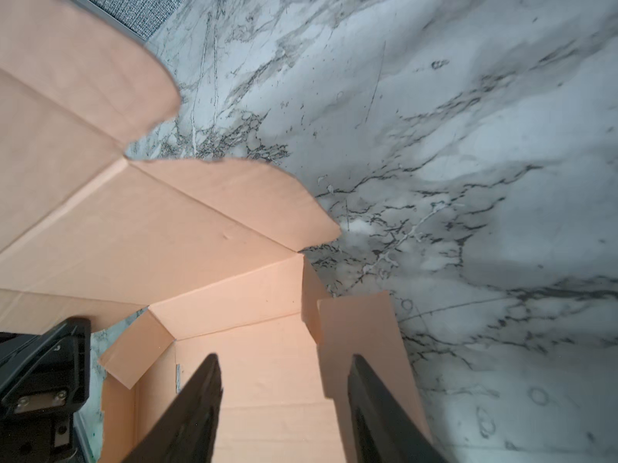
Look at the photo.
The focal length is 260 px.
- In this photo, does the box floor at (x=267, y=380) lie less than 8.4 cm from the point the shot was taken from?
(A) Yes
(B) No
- B
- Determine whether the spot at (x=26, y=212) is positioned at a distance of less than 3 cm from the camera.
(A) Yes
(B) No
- B
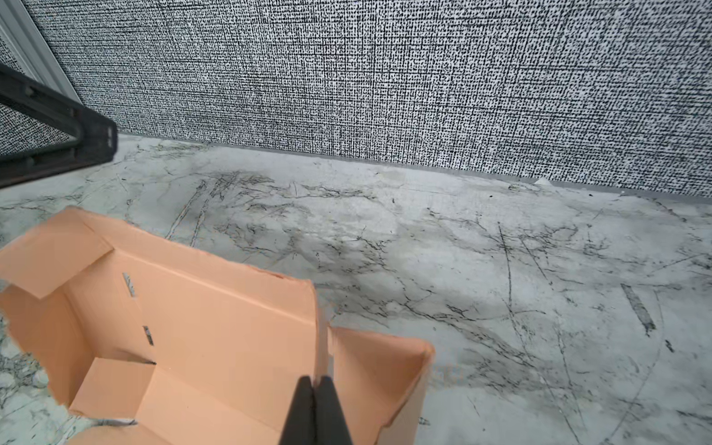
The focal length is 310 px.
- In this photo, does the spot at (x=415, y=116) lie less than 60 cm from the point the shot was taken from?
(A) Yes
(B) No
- A
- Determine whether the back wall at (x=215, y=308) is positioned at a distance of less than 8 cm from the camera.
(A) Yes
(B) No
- B
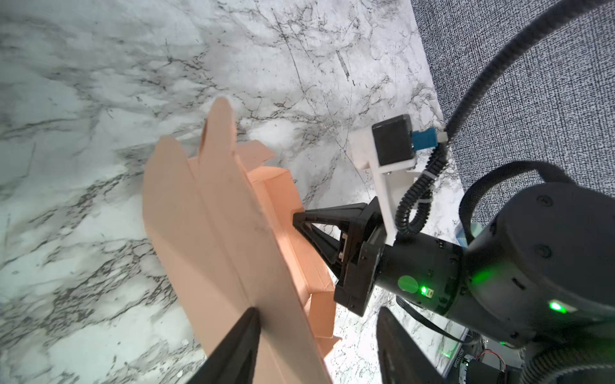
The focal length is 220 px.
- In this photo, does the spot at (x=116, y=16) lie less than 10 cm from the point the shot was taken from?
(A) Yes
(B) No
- B
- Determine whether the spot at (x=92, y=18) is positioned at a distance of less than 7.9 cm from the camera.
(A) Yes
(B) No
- B
